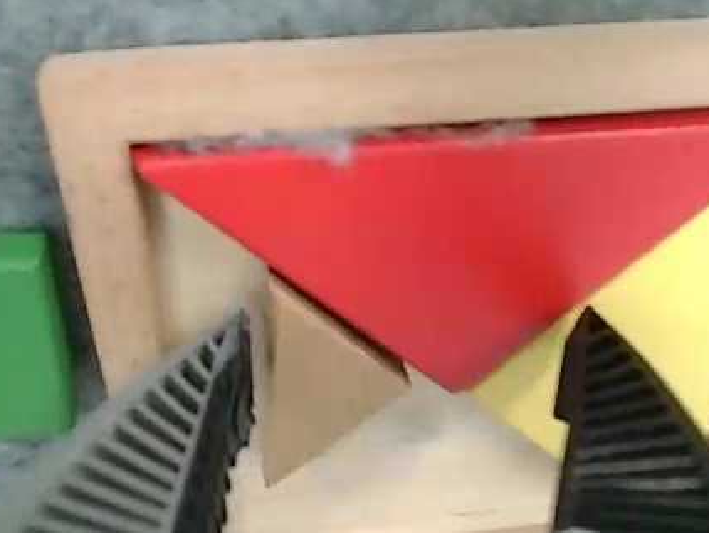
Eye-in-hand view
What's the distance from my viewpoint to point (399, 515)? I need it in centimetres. 17.7 cm
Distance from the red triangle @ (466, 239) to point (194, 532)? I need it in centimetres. 6.6 cm
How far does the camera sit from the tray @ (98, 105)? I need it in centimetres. 11.2 cm
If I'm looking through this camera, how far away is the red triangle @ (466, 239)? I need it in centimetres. 13.2 cm
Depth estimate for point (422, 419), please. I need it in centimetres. 16.3 cm
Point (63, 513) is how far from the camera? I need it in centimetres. 8.6 cm
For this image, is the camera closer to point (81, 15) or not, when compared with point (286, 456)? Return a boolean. true
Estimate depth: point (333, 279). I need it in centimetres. 13.4 cm
